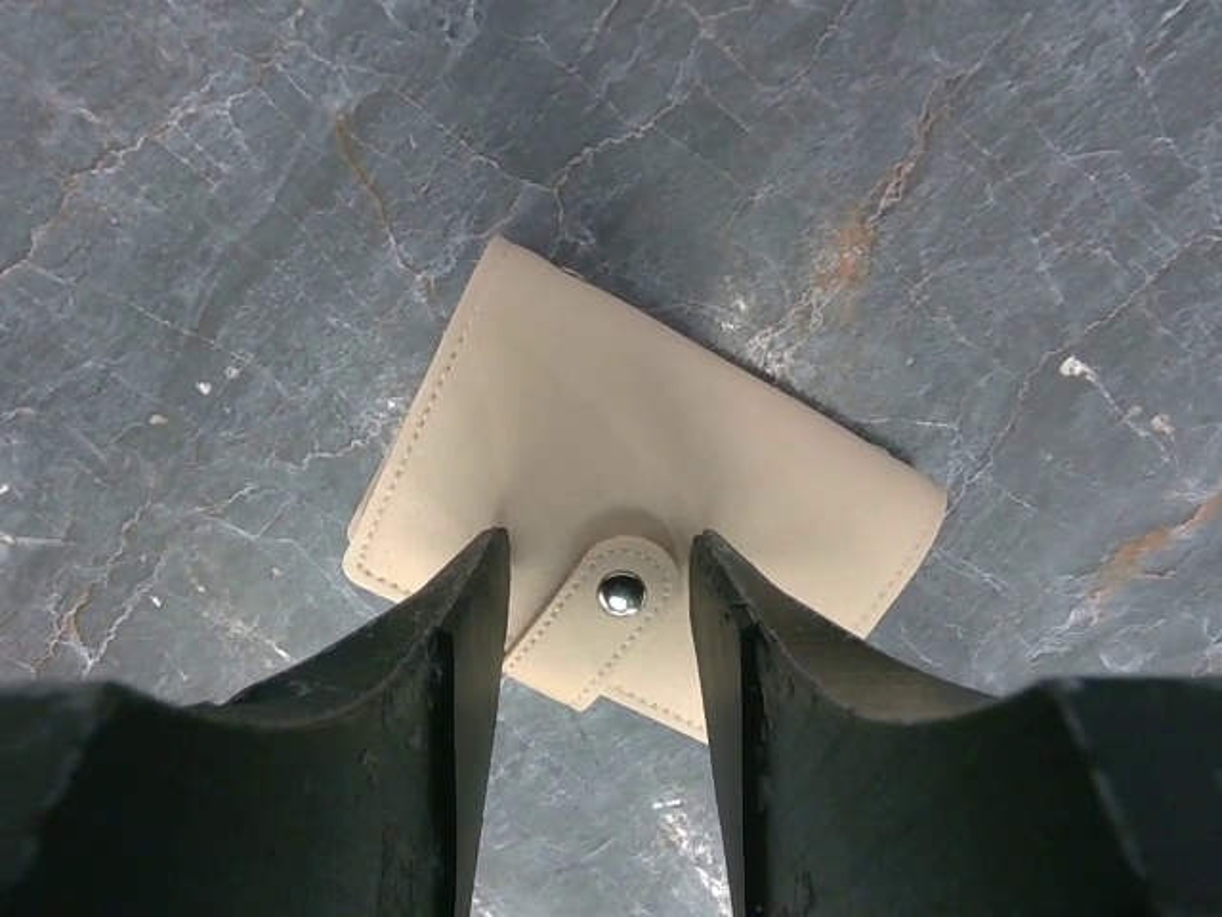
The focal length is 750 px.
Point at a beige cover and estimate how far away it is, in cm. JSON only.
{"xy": [569, 425], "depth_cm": 14.4}
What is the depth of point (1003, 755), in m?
0.037
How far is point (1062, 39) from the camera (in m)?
0.137
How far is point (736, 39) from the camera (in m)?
0.137
